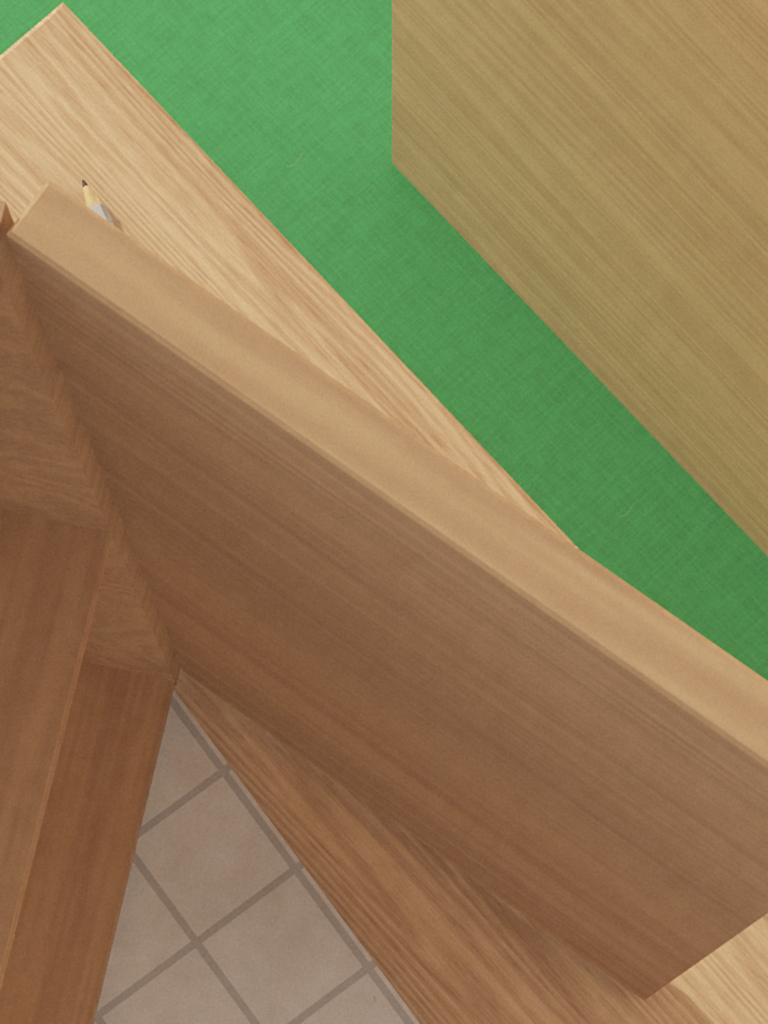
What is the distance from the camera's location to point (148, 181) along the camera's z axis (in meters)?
1.256

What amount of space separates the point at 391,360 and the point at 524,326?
0.648 metres

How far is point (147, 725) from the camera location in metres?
1.200

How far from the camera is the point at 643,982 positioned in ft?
3.717

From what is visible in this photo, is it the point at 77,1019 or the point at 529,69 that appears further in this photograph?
the point at 529,69

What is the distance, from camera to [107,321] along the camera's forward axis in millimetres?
666

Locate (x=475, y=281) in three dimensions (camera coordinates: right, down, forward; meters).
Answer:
(0.053, -0.132, 1.889)

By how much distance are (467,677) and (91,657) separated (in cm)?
43.4

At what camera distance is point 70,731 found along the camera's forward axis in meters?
1.200

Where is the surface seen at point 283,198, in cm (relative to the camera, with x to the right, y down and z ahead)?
(-5.8, -18.1, 189.9)

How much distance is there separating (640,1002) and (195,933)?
0.164 metres

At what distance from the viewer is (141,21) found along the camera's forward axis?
6.301 ft

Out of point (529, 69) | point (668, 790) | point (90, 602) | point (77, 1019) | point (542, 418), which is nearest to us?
point (668, 790)

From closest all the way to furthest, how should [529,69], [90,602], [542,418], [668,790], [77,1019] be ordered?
[668,790]
[90,602]
[77,1019]
[529,69]
[542,418]

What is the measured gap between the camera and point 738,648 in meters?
1.846

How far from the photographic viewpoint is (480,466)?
1.234m

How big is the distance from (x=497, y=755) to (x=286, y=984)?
0.353m

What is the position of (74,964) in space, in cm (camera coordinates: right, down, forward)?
(-11.1, 16.3, 118.3)

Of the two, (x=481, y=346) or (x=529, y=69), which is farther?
(x=481, y=346)

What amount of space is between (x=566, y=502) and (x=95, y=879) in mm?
719

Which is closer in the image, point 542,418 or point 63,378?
point 63,378

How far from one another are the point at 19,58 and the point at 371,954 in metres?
0.369

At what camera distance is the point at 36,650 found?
920 mm
